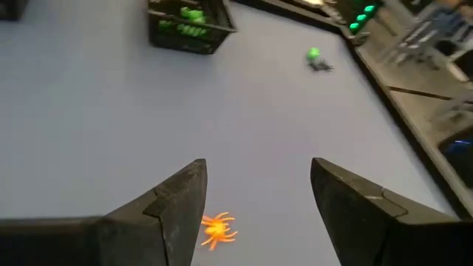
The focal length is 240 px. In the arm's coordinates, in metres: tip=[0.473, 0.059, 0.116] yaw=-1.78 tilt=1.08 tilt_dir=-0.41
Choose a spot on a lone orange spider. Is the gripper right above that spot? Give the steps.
Lone orange spider: pixel (216, 227)
Spot straight below the gripper: (195, 239)
Offset right in the image ~ 0.017 m
Offset up in the image ~ 0.012 m
Image right, in the arm's axes = (cos(yaw), sin(yaw)) = (cos(-1.78), sin(-1.78)) = (-0.208, -0.978)
Image up, in the arm's axes = (-sin(yaw), cos(yaw)) = (0.978, -0.208)
Move = offset right * image right + offset up * image up = 0.017 * (-0.208, -0.978) + 0.012 * (0.978, -0.208) = (0.008, -0.019) m
Goal = tip + move = (0.473, 0.059) + (0.008, -0.019) = (0.481, 0.040) m
Length of the move = sqrt(0.008**2 + (-0.019)**2) = 0.021 m
Lined up (within 0.02 m)? 0.021 >= 0.02, so no
